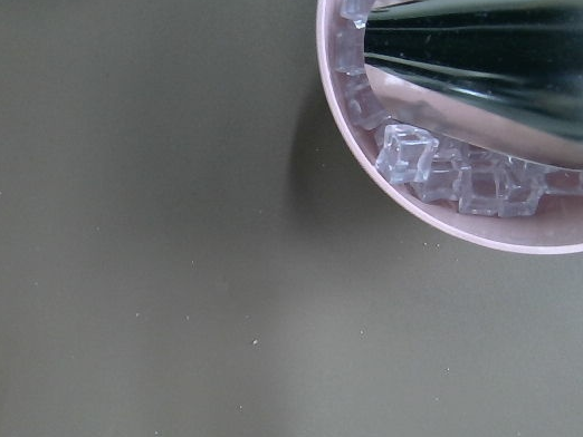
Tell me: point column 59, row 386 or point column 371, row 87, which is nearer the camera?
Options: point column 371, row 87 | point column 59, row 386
point column 371, row 87
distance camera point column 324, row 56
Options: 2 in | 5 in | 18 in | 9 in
9 in
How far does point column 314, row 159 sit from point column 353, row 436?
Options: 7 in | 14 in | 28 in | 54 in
7 in
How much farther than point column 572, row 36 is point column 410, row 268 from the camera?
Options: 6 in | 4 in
4 in
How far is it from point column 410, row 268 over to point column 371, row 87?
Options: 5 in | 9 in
5 in
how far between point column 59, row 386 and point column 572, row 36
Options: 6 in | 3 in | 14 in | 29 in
14 in
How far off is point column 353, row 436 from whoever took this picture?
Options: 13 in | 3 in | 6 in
13 in
